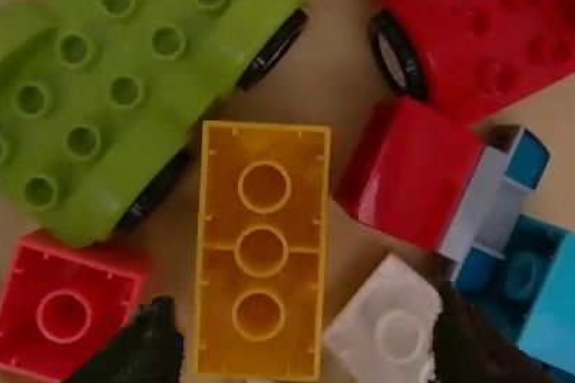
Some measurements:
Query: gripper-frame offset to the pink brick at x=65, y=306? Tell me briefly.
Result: Shift 6.1 centimetres left, 3.2 centimetres down and 3.8 centimetres forward.
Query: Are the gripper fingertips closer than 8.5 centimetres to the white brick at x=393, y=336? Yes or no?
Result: Yes
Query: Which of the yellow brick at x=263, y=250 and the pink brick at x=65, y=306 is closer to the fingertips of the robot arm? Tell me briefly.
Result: The yellow brick is the closer one.
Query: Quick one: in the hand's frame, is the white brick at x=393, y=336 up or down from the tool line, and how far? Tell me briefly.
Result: You'd move 4.1 centimetres down.
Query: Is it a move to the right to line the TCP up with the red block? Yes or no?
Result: Yes
